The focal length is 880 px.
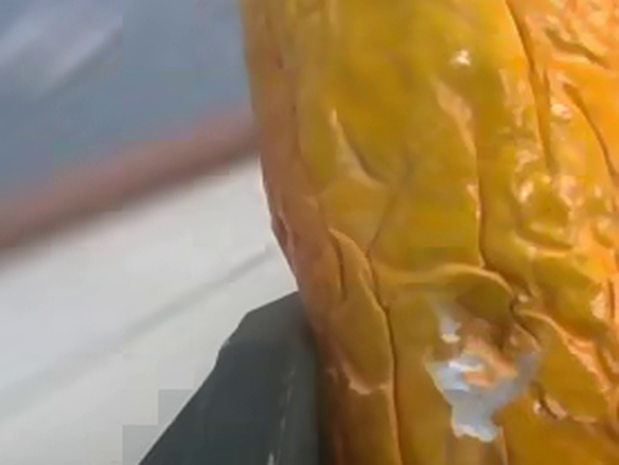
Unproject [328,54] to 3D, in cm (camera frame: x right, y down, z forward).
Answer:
(0.2, -1.5, 7.4)

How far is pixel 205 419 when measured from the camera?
68 millimetres

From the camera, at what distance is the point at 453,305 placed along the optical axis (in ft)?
0.220

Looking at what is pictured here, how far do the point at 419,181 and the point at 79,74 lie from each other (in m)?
0.379

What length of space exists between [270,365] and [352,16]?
0.097 feet

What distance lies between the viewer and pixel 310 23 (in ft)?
0.246

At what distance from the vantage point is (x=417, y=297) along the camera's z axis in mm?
68

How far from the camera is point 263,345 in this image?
2.96 inches

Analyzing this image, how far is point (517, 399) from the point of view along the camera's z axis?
0.065 meters

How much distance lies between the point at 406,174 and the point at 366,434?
0.83 inches

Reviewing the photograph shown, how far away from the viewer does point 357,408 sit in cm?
7.0

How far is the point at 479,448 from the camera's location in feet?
0.213

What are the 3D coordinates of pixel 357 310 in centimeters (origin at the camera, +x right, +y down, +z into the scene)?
(0.4, 0.6, 7.0)

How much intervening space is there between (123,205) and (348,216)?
29.1 centimetres

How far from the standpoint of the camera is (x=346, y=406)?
71 mm

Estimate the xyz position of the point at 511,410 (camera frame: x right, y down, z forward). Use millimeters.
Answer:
(15, 13, 65)

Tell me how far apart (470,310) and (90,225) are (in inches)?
11.49
